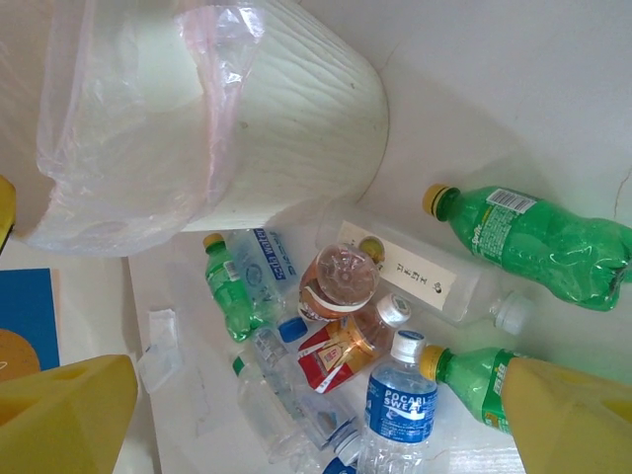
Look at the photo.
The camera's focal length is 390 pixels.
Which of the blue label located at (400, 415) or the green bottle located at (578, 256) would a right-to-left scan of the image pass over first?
The green bottle
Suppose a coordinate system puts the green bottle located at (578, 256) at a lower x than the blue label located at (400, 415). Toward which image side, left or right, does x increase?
Left
